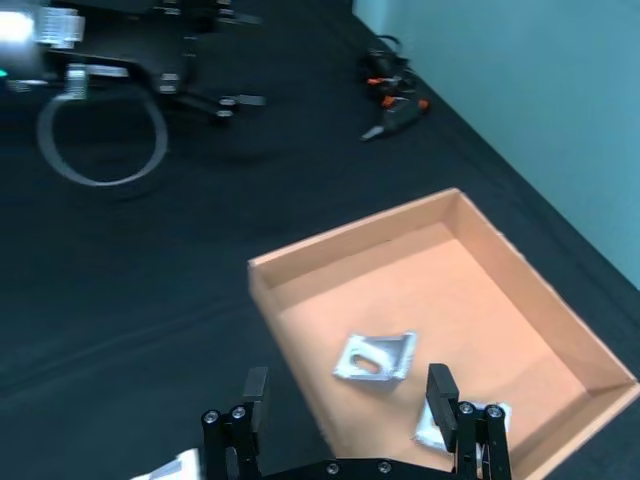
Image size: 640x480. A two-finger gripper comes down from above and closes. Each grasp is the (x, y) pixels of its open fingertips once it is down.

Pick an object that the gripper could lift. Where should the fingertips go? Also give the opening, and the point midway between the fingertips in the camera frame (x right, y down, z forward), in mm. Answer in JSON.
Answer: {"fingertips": [[383, 414], [396, 319]], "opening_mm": 71, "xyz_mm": [51, 87, 279]}

